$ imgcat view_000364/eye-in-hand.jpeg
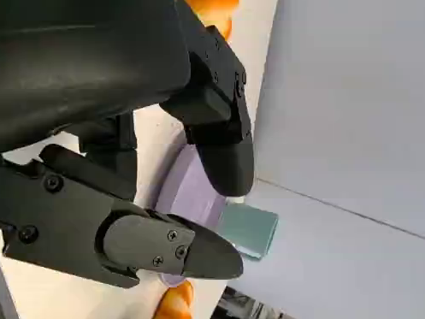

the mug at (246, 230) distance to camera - 573 mm
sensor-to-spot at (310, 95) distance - 568 mm
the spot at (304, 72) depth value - 553 mm
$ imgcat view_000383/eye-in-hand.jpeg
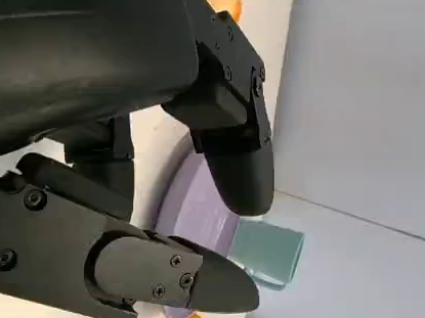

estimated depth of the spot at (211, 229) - 450 mm
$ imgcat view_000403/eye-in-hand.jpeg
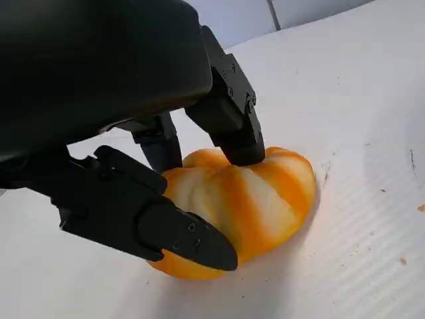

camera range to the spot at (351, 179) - 155 mm
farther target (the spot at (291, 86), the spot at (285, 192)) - the spot at (291, 86)
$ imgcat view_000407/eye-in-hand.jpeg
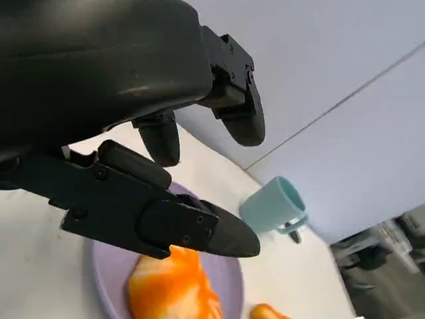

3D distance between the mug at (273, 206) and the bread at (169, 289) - 249 mm
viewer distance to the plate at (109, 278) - 230 mm
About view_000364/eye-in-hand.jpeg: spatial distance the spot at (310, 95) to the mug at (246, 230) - 249 mm
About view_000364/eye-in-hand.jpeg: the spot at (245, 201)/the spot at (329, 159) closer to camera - the spot at (329, 159)
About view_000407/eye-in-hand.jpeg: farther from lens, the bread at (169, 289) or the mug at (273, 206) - the mug
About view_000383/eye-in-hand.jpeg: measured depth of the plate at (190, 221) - 395 mm
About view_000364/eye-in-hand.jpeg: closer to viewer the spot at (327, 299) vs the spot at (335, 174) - the spot at (335, 174)
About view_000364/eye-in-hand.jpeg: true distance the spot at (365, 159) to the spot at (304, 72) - 179 mm
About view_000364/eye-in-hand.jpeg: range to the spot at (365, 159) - 578 mm
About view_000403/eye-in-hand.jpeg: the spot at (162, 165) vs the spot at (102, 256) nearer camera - the spot at (162, 165)
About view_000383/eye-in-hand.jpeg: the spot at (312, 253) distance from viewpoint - 727 mm
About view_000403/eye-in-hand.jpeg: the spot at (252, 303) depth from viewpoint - 128 mm
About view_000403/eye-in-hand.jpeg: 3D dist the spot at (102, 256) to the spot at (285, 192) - 157 mm
